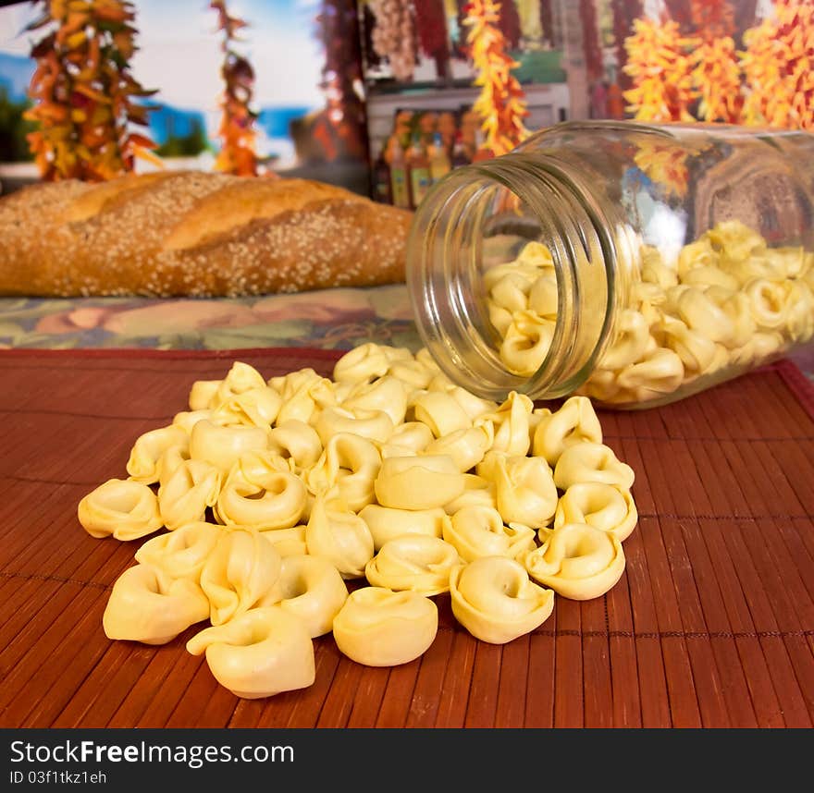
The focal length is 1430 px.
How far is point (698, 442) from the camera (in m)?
0.463
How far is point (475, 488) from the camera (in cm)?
41.6
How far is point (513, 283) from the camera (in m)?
0.483
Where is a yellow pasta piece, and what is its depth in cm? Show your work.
Location: (258, 653)
Opposite edges: (187, 647), (313, 657)
Span in the image = √((313 - 187)² + (657 - 647)²) = 126 px
Physical span ≈ 3.0 cm
Depth = focal length · physical span / span in the image = 1430 · 3.0 / 126 = 34.0 cm
